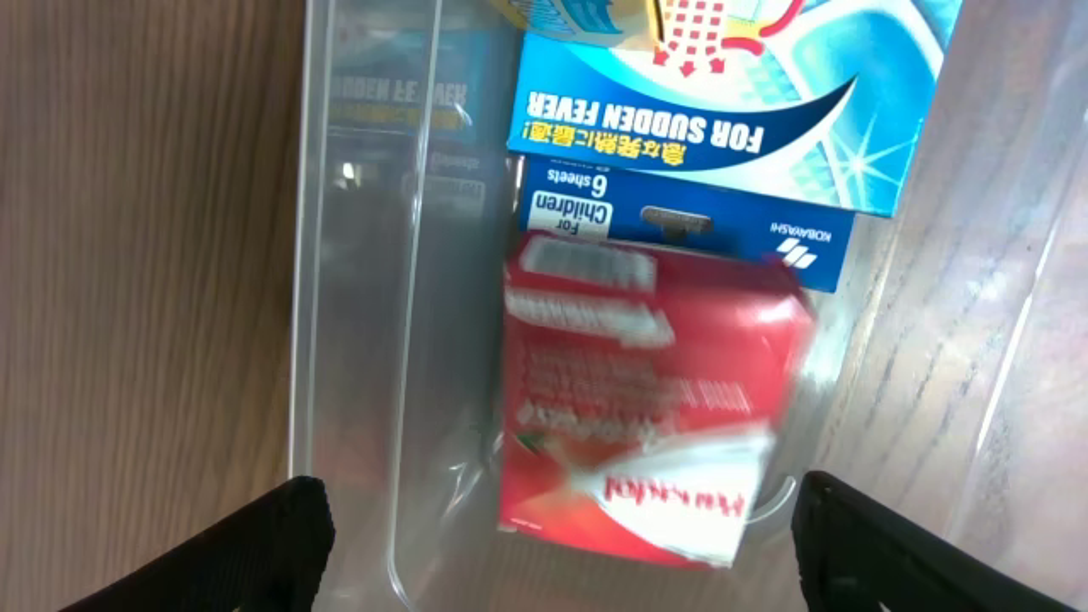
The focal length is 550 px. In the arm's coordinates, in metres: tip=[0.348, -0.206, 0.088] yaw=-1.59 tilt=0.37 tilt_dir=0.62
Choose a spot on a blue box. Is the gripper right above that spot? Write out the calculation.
Blue box: at (772, 107)
Spot straight below the gripper: (584, 415)
Error right in the picture ~ 0.042 m
Error up in the picture ~ 0.076 m
Picture right, in the arm's axes = (cos(yaw), sin(yaw)) = (cos(-1.59), sin(-1.59)) = (-0.019, -1.000)
Picture up, in the arm's axes = (-sin(yaw), cos(yaw)) = (1.000, -0.019)
Move = error right * picture right + error up * picture up = 0.042 * (-0.019, -1.000) + 0.076 * (1.000, -0.019) = (0.075, -0.043) m
New position = tip + move = (0.348, -0.206) + (0.075, -0.043) = (0.423, -0.249) m
Distance to move = sqrt(0.075**2 + (-0.043)**2) = 0.086 m
Lined up (within 0.02 m)? 0.086 >= 0.02, so no
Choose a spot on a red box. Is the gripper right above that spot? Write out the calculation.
Red box: at (658, 334)
Spot straight below the gripper: (584, 415)
Error right in the picture ~ 0.018 m
Error up in the picture ~ 0.021 m
Picture right, in the arm's axes = (cos(yaw), sin(yaw)) = (cos(-1.59), sin(-1.59)) = (-0.019, -1.000)
Picture up, in the arm's axes = (-sin(yaw), cos(yaw)) = (1.000, -0.019)
Move = error right * picture right + error up * picture up = 0.018 * (-0.019, -1.000) + 0.021 * (1.000, -0.019) = (0.021, -0.018) m
New position = tip + move = (0.348, -0.206) + (0.021, -0.018) = (0.369, -0.224) m
Distance to move = sqrt(0.021**2 + (-0.018)**2) = 0.028 m
Lined up (within 0.02 m)? 0.028 >= 0.02, so no
